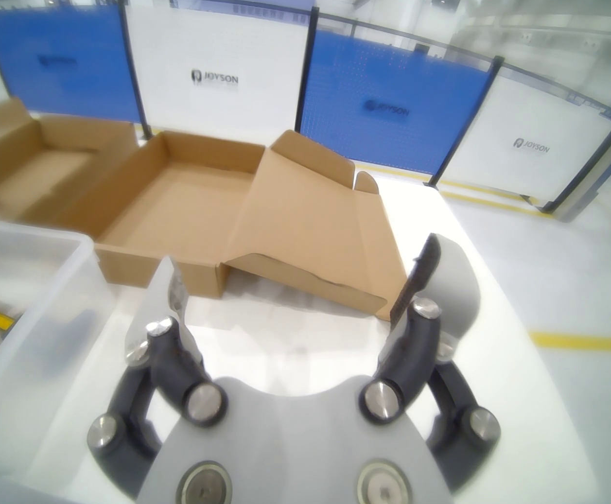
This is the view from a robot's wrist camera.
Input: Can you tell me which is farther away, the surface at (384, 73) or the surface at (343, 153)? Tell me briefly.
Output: The surface at (343, 153).
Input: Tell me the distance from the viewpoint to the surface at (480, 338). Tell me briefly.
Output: Roughly 1.1 ft from the viewpoint.
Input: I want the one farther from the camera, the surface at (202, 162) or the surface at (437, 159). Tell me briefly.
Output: The farther one is the surface at (437, 159).
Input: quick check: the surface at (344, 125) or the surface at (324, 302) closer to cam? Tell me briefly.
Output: That's the surface at (324, 302).
